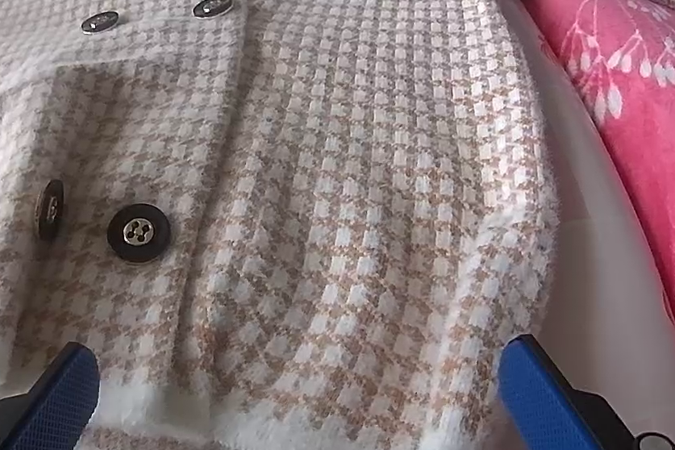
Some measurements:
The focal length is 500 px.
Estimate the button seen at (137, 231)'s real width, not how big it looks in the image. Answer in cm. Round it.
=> Around 3 cm across.
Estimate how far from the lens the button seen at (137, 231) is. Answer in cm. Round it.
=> 21 cm, roughly.
